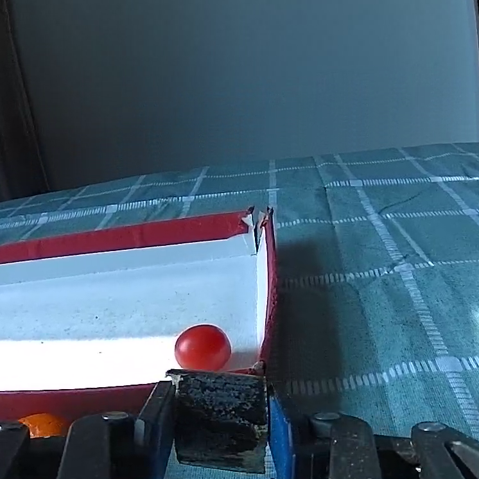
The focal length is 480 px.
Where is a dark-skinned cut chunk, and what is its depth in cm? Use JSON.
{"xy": [222, 422], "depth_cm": 12.7}
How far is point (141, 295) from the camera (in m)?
0.34
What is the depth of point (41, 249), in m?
0.38
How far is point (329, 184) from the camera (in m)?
0.51
